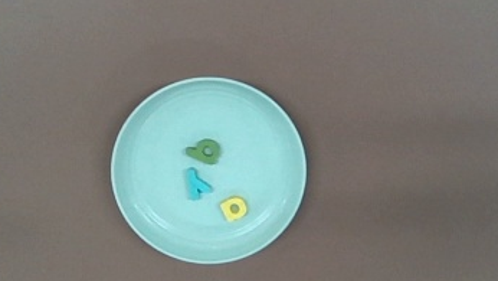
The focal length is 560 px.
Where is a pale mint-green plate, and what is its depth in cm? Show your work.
Pixel: (169, 208)
Endpoints: (111, 170), (305, 170)
Size in pixels = 305 - 111 = 194 px
Real size ≈ 19.9 cm
Distance = focal length × real size / size in pixels = 560 × 19.9 / 194 = 57.4 cm
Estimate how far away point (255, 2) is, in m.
0.55
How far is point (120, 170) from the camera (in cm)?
57.4
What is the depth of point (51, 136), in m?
0.58
